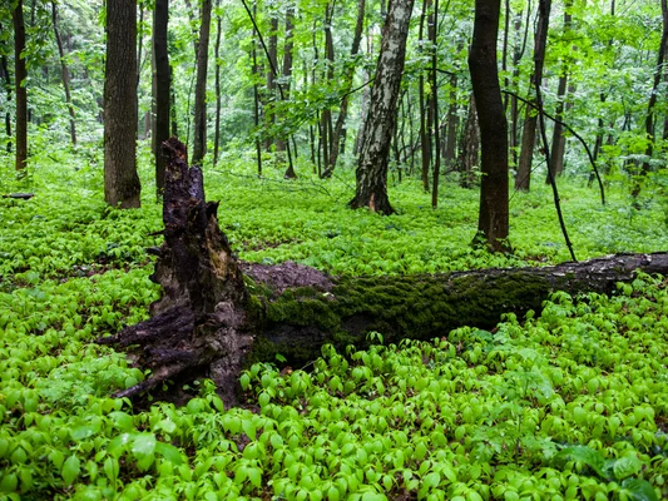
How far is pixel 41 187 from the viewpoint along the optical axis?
12.8 metres

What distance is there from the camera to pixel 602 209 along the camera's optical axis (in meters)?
14.2

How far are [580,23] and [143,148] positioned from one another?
2059 centimetres

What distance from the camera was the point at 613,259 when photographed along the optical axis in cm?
644

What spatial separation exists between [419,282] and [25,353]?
13.1ft

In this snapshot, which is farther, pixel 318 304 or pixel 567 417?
pixel 318 304

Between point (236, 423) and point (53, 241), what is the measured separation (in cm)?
653

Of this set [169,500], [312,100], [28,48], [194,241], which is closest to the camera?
[169,500]

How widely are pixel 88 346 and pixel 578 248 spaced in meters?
8.70

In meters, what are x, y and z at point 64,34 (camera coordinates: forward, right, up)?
(32.03, -18.68, 15.01)

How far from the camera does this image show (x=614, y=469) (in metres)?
2.69

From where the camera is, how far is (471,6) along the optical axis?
1680 cm

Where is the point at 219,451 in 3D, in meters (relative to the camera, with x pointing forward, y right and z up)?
(3.08, -0.76, -1.35)

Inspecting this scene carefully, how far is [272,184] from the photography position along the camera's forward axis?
49.6 feet

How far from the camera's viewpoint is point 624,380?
3.90m

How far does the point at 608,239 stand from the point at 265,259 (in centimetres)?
738

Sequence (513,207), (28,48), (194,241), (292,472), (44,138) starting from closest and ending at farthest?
(292,472)
(194,241)
(28,48)
(513,207)
(44,138)

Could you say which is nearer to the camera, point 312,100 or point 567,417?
point 567,417

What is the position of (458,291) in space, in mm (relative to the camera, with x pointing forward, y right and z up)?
(5380, 1475, -483)

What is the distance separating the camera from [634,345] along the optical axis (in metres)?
4.68

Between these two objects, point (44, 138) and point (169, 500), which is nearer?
point (169, 500)

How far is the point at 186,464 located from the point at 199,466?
87mm

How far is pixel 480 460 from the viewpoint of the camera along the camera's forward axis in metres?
3.01
